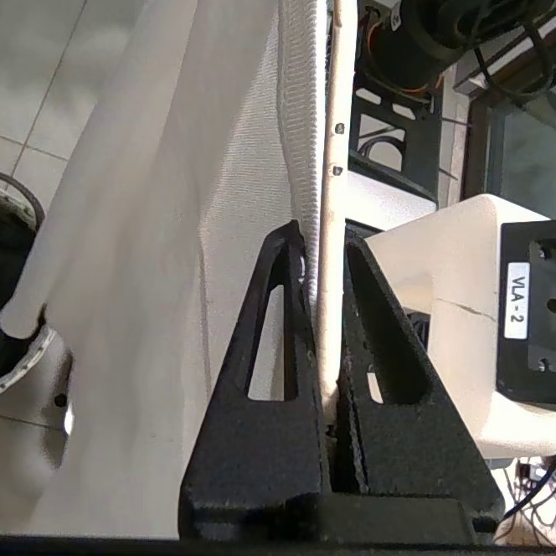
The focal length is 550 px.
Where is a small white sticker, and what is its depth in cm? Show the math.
Location: (515, 329)
Edges: (515, 338), (518, 262)
Size in the image = √((518 − 515)² + (338 − 262)²) = 76 px
Physical size ≈ 4.0 cm
Distance = focal length × physical size / size in the image = 550 × 4.0 / 76 = 28.9 cm
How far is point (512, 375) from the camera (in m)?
0.269
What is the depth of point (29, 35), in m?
1.395
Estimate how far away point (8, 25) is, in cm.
138.8
